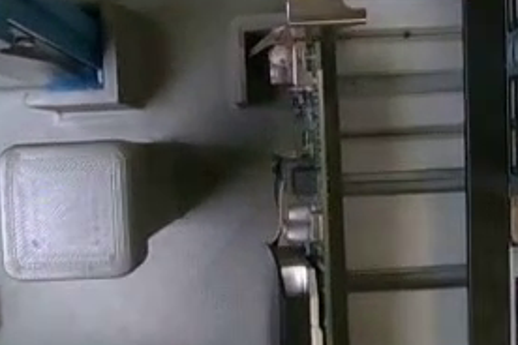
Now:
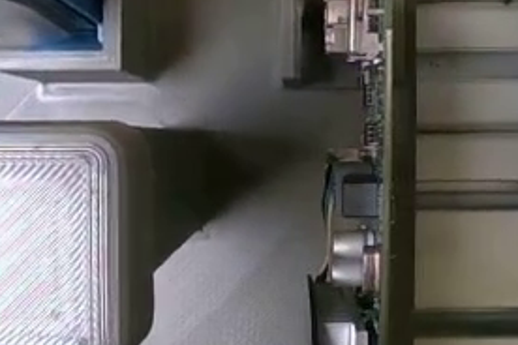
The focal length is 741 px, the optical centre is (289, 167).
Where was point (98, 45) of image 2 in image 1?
[99, 85]
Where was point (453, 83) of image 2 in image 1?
[366, 98]
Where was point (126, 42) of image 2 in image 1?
[121, 81]
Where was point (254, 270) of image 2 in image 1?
[223, 247]
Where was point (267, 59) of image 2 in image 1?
[225, 87]
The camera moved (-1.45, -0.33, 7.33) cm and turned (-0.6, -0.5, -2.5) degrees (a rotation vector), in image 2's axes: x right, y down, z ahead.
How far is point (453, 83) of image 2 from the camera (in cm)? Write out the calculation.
Match in image 1: (366, 98)
Lens distortion: small
Without the rotation = (366, 98) rotated by (0.6, 0.5, 2.5) degrees = (376, 94)
Disparity in x = 376 - 453 = -77 px
Pixels from centre = 376 - 289 = 87 px
Depth = (focal length * move right - pixels from centre * move ahead) / disparity = (741 * (-1.45) - 87 * 7.33) / (-77) = (-1074.45 - 637.71) / (-77) = -1712.16 / (-77) = 22.2 cm
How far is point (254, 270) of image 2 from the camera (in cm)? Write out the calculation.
Match in image 1: (223, 247)
Lens distortion: small
Without the rotation = (223, 247) rotated by (0.6, 0.5, 2.5) degrees = (226, 236)
Disparity in y = 236 - 270 = -34 px
Pixels from centre = 236 - 167 = 69 px
Depth = (focal length * move down - pixels from centre * move ahead) / disparity = (741 * (-0.33) - 69 * 7.33) / (-34) = (-244.53 - 505.77) / (-34) = -750.3 / (-34) = 22.1 cm
